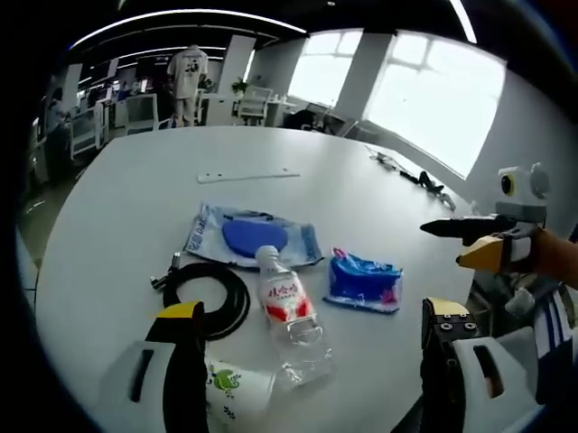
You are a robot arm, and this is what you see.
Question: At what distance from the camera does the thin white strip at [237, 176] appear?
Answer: 18.1 inches

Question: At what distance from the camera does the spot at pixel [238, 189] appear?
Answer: 16.3 inches

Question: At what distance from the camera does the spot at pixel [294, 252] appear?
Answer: 12.3 inches

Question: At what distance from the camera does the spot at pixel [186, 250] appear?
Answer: 9.3 inches

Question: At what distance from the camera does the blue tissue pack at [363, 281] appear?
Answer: 10.9 inches

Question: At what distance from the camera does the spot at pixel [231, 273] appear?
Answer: 9.4 inches

